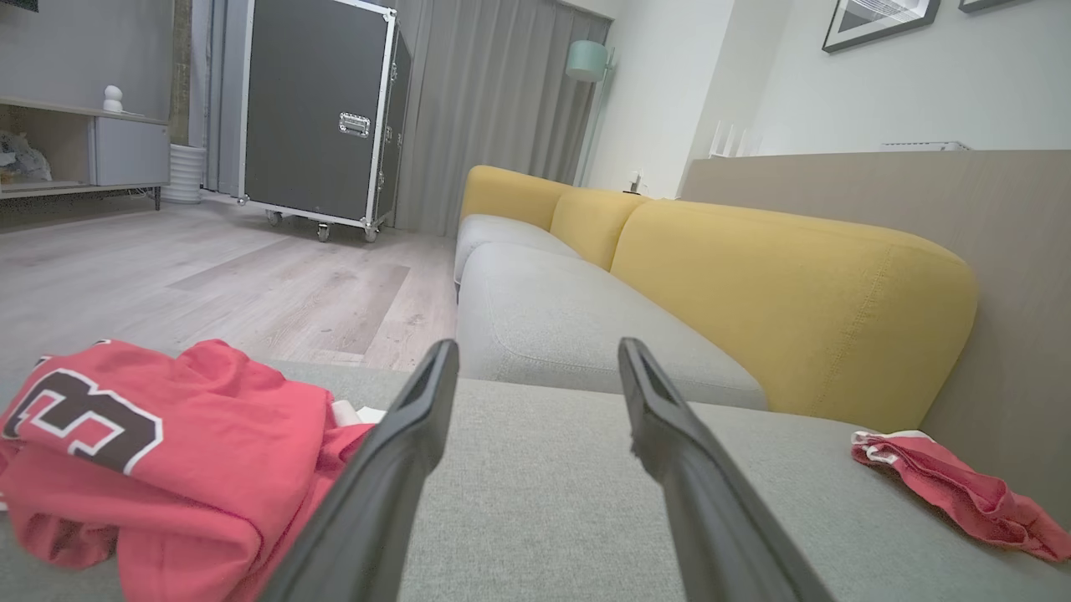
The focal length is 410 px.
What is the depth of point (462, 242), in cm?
199.6
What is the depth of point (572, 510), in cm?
27.9
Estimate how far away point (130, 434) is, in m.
0.179
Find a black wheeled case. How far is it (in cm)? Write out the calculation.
Position in the image: (318, 117)
Edges: (246, 115), (387, 123)
Apparent span = √((387 − 246)² + (123 − 115)²) = 141 px
Actual span ≈ 72.4 cm
Distance = focal length × actual span / apparent span = 410 × 72.4 / 141 = 210.5 cm
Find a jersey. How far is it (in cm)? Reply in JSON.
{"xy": [167, 451], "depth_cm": 18.0}
